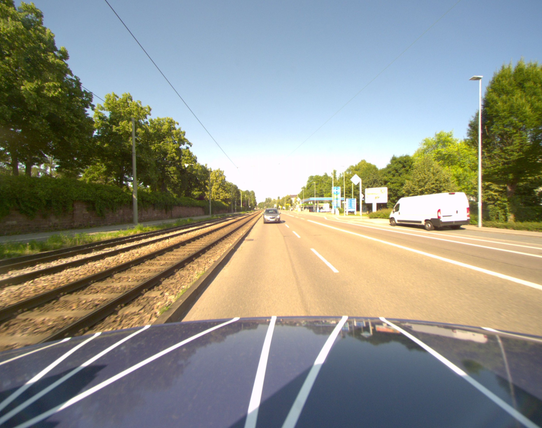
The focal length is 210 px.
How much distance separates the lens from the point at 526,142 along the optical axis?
1166 centimetres

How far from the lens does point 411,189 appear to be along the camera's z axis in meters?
27.7

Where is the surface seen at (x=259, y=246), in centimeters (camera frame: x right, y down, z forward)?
(-50, 147, 940)

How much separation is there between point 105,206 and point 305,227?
16.3m

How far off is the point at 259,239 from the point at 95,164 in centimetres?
2541

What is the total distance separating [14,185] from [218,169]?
62753 mm

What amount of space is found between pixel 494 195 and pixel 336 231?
2474 cm

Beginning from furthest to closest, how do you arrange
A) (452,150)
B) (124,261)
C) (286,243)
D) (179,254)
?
(452,150) → (286,243) → (179,254) → (124,261)

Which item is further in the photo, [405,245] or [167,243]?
[167,243]

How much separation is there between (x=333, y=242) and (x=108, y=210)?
18096 millimetres

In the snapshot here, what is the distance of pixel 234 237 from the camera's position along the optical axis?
12.5 meters

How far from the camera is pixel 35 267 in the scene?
6389 mm

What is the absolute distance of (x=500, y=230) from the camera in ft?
42.9

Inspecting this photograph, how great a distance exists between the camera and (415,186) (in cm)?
2742

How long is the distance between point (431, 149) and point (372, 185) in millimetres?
15412

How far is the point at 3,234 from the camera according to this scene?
1101 centimetres

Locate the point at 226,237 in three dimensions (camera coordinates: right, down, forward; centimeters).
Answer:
(-251, 132, 1204)

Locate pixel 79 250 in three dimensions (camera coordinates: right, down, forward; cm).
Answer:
(-775, 146, 866)

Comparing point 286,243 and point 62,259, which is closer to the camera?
point 62,259

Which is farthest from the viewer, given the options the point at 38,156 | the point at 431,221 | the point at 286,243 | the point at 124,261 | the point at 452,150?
the point at 452,150

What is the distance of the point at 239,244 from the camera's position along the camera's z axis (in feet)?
31.9

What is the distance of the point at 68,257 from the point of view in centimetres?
740

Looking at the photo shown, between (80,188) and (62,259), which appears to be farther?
(80,188)
